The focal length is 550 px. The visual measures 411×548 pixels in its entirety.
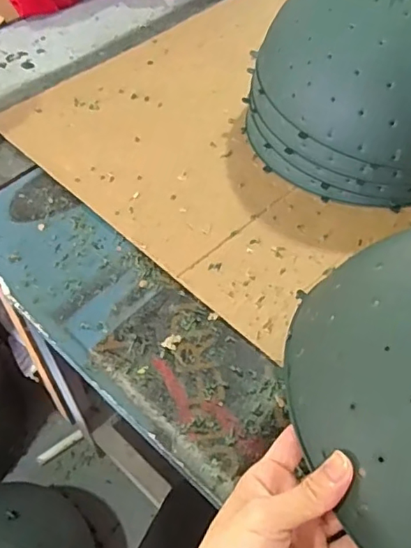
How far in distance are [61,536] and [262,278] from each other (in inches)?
23.93

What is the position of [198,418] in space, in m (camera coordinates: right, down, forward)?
(-0.006, 0.128, 0.494)

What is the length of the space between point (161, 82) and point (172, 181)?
8.64 inches

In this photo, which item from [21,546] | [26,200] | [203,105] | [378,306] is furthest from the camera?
[21,546]

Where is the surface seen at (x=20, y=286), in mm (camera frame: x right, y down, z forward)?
(-198, 13, 589)

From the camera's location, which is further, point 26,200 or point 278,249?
point 26,200

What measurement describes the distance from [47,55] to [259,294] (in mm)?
593

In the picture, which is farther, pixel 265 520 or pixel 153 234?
pixel 153 234

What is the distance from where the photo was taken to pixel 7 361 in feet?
3.758

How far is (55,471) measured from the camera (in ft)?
3.994

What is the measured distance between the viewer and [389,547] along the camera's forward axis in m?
0.318

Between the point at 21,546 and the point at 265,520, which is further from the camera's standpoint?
the point at 21,546

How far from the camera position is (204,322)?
1.831 ft

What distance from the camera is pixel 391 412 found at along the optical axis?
1.037 feet

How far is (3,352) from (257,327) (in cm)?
75.6

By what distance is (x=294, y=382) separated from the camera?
1.243ft

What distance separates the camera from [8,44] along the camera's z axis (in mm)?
920

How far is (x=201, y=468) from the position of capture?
0.466 metres

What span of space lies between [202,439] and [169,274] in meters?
0.186

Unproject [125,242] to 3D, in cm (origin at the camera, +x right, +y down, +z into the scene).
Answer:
(-9.1, -3.6, 62.6)

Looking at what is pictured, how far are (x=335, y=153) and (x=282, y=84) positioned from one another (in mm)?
98

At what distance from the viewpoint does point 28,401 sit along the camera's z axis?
1.231 metres

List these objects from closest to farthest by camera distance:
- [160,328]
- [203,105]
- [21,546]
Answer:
[160,328]
[203,105]
[21,546]
